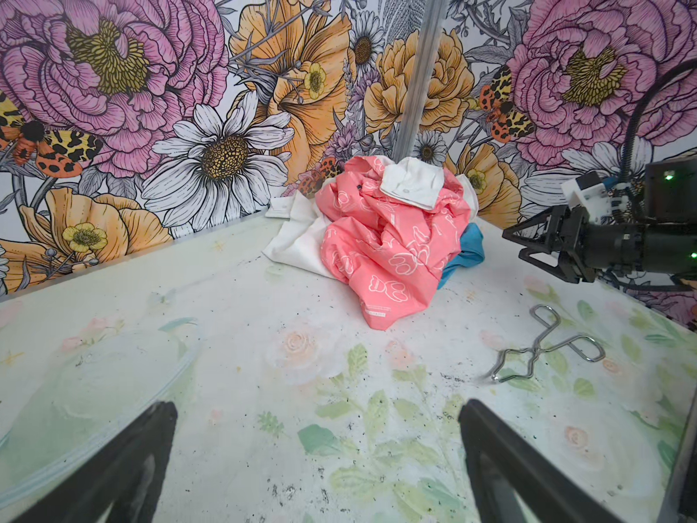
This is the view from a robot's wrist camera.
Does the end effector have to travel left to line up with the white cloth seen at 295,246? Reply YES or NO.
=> YES
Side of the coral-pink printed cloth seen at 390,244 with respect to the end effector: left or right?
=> right
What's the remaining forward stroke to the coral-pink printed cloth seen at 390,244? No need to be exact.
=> ~34 centimetres
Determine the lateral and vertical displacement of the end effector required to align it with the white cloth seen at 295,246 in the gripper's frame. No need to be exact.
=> left by 4 centimetres and down by 14 centimetres
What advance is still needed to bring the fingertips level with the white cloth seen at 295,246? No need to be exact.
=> ~41 centimetres
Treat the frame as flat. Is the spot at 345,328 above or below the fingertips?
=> above
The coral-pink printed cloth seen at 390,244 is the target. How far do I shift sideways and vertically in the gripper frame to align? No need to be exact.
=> right by 11 centimetres and down by 10 centimetres
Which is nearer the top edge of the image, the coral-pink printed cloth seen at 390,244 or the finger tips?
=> the coral-pink printed cloth seen at 390,244
